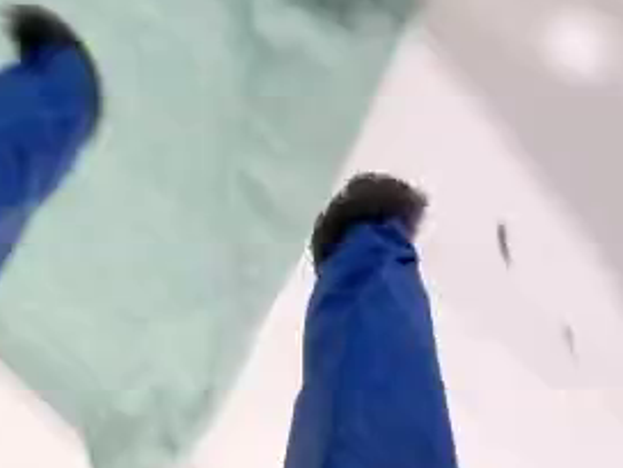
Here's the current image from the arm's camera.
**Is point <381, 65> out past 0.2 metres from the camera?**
Yes.

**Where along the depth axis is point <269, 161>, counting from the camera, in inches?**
The camera is 12.3 inches from point <269, 161>.

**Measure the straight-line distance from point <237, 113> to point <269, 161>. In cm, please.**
About 1.6 centimetres apart.

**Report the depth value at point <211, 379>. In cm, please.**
Roughly 36.1 centimetres from the viewpoint.

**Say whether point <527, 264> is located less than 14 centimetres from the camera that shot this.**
No.

